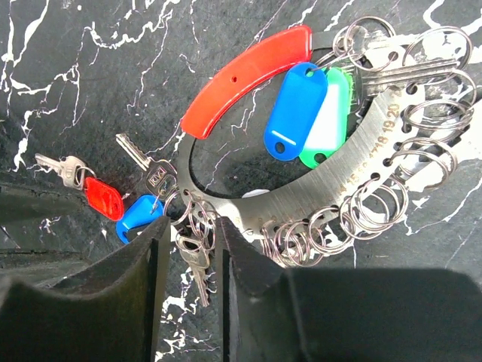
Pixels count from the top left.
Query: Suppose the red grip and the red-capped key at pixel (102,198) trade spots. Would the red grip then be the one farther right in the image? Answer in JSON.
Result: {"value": "no"}
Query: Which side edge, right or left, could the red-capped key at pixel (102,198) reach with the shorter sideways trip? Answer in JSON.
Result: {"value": "left"}
